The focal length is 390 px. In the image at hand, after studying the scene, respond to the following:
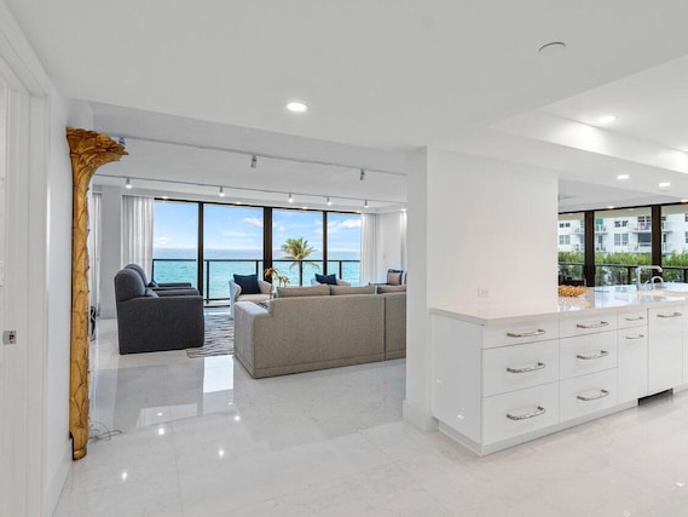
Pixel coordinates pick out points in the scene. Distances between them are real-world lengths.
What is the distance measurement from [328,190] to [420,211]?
4335 mm

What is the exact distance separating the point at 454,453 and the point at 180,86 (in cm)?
270

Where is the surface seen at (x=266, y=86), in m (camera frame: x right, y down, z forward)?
(-0.40, -0.89, 2.01)

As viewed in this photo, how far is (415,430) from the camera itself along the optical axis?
2.85m

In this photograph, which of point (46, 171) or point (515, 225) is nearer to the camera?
point (46, 171)

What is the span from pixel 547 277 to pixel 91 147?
3.67 meters

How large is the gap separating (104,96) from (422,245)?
7.27 ft

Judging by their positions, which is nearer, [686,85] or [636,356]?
[686,85]

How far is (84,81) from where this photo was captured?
77.8 inches

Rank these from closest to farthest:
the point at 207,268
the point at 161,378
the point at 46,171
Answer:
the point at 46,171, the point at 161,378, the point at 207,268

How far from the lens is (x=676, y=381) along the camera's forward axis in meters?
3.44

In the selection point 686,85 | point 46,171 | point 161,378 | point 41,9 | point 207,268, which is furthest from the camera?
point 207,268

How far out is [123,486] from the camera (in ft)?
7.05

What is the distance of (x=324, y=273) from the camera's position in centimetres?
1018

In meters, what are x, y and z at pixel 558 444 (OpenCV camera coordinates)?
(1.45, 1.26, 2.59)

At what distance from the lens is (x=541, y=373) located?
2630 millimetres

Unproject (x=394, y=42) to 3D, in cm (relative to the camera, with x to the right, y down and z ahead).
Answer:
(21, -87, 156)

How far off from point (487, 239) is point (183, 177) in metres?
4.84

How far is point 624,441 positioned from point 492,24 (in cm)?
280

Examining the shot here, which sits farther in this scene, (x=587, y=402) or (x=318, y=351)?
(x=318, y=351)

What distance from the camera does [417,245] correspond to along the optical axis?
2.98 metres

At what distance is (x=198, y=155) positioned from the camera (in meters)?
4.69

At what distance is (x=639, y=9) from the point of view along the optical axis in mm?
1317
